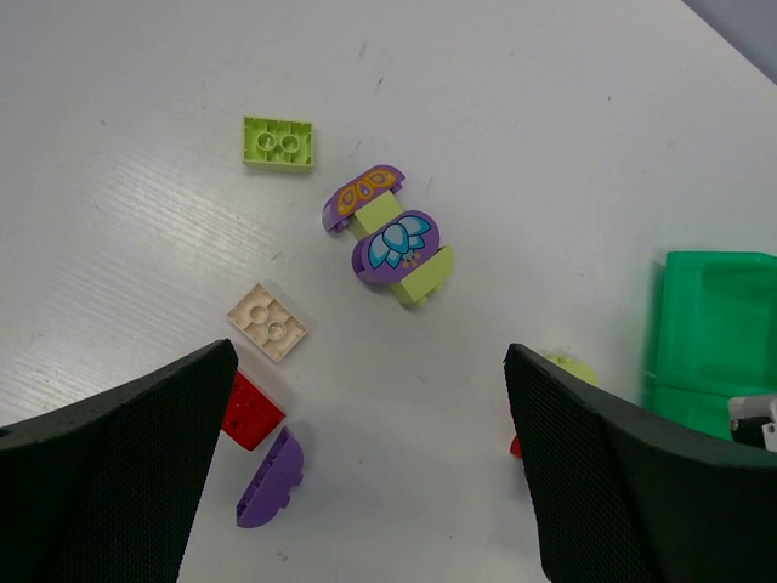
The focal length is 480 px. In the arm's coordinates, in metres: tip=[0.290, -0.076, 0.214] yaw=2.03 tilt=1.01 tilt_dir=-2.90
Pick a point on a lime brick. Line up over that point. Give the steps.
Lime brick: pixel (278, 142)
Going straight down, the gripper lands at: (290, 343)
Error right in the image ~ -0.013 m
Error up in the image ~ 0.140 m
Image right, in the arm's axes = (cos(yaw), sin(yaw)) = (cos(2.03), sin(2.03)) = (-0.443, 0.896)
Image up, in the arm's axes = (-sin(yaw), cos(yaw)) = (-0.896, -0.443)
Move = error right * image right + error up * image up = -0.013 * (-0.443, 0.896) + 0.140 * (-0.896, -0.443) = (-0.120, -0.074) m
New position = tip + move = (0.290, -0.076) + (-0.120, -0.074) = (0.170, -0.150) m
Length of the move = sqrt((-0.120)**2 + (-0.074)**2) = 0.141 m
Lined up before moving (within 0.02 m)? 0.141 >= 0.02, so no
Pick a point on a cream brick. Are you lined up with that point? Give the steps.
Cream brick: pixel (266, 322)
Going straight down, the gripper lands at: (290, 343)
Error right in the image ~ -0.017 m
Error up in the image ~ 0.015 m
Image right, in the arm's axes = (cos(yaw), sin(yaw)) = (cos(2.03), sin(2.03)) = (-0.443, 0.896)
Image up, in the arm's axes = (-sin(yaw), cos(yaw)) = (-0.896, -0.443)
Move = error right * image right + error up * image up = -0.017 * (-0.443, 0.896) + 0.015 * (-0.896, -0.443) = (-0.006, -0.022) m
New position = tip + move = (0.290, -0.076) + (-0.006, -0.022) = (0.284, -0.098) m
Length of the move = sqrt((-0.006)**2 + (-0.022)**2) = 0.023 m
Lined up (within 0.02 m)? 0.023 >= 0.02, so no
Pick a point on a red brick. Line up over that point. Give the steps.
Red brick: pixel (253, 411)
Going straight down, the gripper lands at: (290, 343)
Error right in the image ~ -0.025 m
Error up in the image ~ -0.041 m
Image right, in the arm's axes = (cos(yaw), sin(yaw)) = (cos(2.03), sin(2.03)) = (-0.443, 0.896)
Image up, in the arm's axes = (-sin(yaw), cos(yaw)) = (-0.896, -0.443)
Move = error right * image right + error up * image up = -0.025 * (-0.443, 0.896) + (-0.041) * (-0.896, -0.443) = (0.048, -0.004) m
New position = tip + move = (0.290, -0.076) + (0.048, -0.004) = (0.338, -0.080) m
Length of the move = sqrt(0.048**2 + (-0.004)**2) = 0.048 m
Lined up before moving (within 0.02 m)? 0.048 >= 0.02, so no
